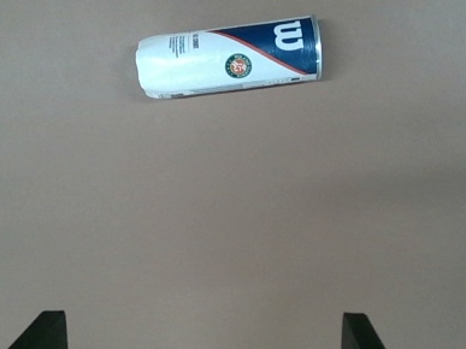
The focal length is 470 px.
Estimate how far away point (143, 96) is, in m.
0.607
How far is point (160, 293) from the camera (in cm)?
65.5
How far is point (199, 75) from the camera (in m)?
0.533
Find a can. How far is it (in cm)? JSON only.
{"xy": [273, 53], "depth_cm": 52.0}
